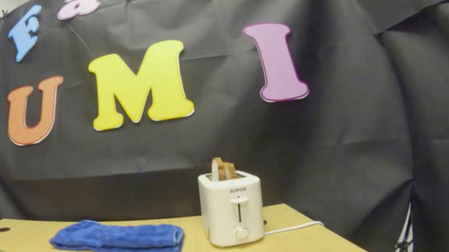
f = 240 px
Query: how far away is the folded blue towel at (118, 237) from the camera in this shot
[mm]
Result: 447 mm.
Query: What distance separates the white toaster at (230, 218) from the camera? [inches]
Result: 17.6 in.
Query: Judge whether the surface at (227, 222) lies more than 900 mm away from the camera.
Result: No.
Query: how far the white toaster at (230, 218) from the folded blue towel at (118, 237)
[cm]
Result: 26.7 cm.
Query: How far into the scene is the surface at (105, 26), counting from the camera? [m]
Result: 0.813 m.
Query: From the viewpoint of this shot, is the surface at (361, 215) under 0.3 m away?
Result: No.
